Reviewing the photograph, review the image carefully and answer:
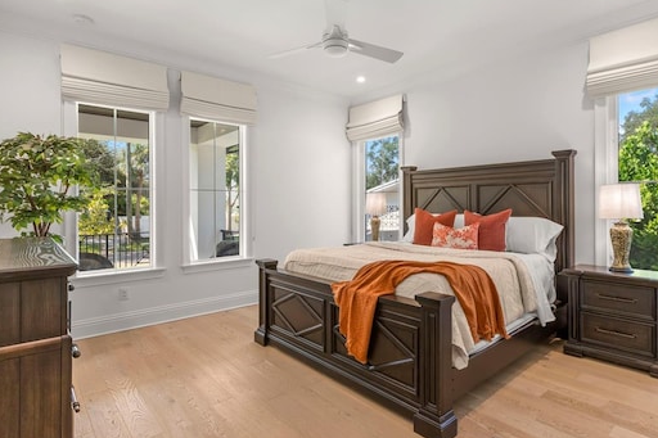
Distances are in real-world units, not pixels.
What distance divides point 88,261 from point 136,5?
7.93 feet

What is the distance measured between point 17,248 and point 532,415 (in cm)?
276

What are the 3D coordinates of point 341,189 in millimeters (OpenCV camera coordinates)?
(192, -456, 5743)

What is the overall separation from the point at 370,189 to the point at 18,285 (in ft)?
15.9

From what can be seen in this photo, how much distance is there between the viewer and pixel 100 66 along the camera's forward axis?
144 inches

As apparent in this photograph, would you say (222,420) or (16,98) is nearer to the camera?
(222,420)

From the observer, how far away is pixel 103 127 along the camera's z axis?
3.88 meters

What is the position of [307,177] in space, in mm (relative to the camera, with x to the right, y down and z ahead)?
(-290, -585, 5342)

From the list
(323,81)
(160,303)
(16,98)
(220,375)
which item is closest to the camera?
(220,375)

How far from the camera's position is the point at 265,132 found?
4872 mm

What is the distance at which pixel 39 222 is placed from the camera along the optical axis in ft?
9.76

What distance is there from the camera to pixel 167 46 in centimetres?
396

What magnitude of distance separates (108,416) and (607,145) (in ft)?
14.1

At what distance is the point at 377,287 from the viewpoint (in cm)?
245

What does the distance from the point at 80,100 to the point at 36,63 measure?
43 centimetres

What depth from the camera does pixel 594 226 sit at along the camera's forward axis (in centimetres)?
341

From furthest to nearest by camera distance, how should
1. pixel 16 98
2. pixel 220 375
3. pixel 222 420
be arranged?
pixel 16 98
pixel 220 375
pixel 222 420

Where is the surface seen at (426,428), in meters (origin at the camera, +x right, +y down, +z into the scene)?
(0.52, 1.11, 2.08)

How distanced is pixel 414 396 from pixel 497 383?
817mm

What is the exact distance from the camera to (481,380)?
2452 mm

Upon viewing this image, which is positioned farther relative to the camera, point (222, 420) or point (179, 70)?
point (179, 70)

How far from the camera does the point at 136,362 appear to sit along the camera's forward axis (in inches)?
123

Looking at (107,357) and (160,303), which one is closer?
(107,357)
